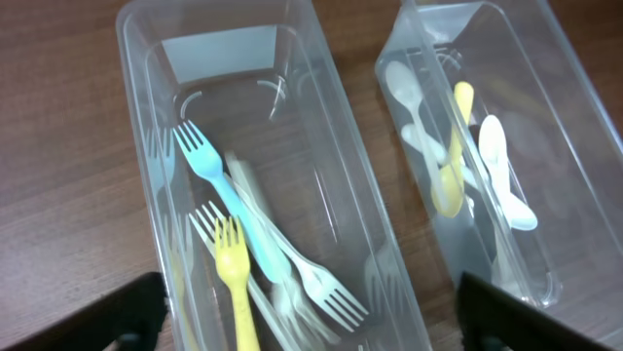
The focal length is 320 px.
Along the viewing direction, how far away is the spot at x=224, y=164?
Estimated at 11.2 inches.
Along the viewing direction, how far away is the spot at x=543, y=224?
Estimated at 12.8 inches.
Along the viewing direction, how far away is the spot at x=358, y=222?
Estimated at 10.6 inches.
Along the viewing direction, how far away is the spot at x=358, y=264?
Estimated at 11.2 inches.
